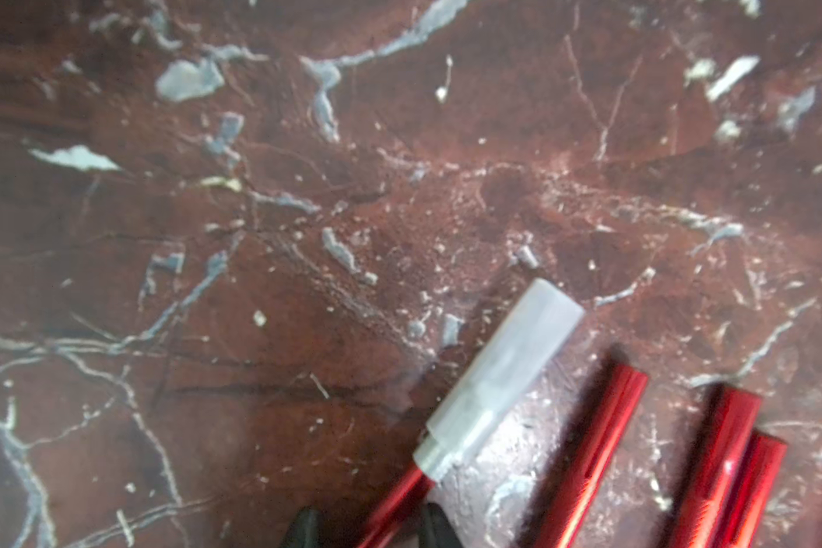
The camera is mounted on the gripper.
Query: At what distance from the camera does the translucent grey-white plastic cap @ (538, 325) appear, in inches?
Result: 3.6 inches
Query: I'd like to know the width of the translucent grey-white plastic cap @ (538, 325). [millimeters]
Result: 14 millimeters
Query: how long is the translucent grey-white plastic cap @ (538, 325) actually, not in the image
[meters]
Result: 0.052 meters
